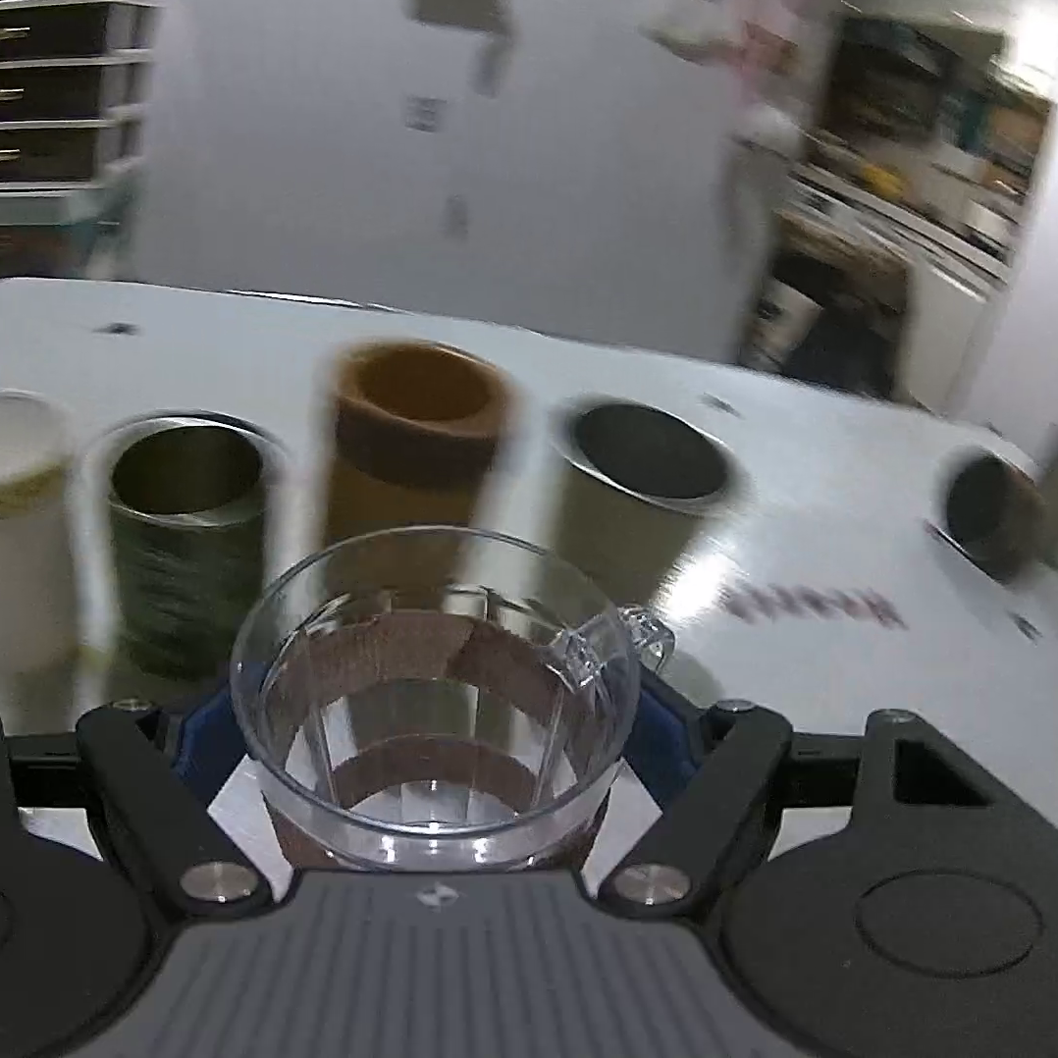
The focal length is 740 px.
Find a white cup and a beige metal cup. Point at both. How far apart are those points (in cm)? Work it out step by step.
White cup: pixel (6, 509), depth ≈ 19.6 cm
Beige metal cup: pixel (644, 509), depth ≈ 25.0 cm
Difference across the image ≈ 20.3 cm
Depth difference = 25.0 − 19.6 = 5.4 cm
Straight-line distance = √(difference across the image² + depth difference²) = √(20.3² + 5.4²) = 21.0 cm
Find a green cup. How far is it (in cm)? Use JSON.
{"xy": [187, 549], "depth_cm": 23.0}
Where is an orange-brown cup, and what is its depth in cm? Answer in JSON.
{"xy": [418, 450], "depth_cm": 23.2}
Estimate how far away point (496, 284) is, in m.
1.19
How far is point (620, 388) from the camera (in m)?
0.57
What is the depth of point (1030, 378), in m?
1.45
